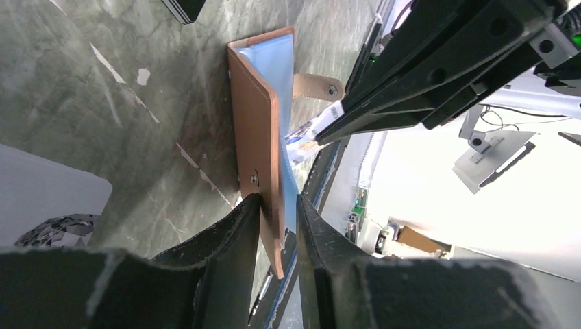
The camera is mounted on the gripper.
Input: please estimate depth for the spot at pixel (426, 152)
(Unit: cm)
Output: About 151.1 centimetres.
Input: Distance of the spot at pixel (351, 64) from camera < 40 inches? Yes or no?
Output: Yes.
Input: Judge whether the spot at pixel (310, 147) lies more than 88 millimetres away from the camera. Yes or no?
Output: Yes.
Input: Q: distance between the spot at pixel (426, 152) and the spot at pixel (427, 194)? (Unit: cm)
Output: About 48.3 centimetres.
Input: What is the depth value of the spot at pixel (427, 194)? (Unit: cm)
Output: About 188.5 centimetres.
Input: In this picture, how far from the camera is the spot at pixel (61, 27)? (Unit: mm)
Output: About 91 millimetres.
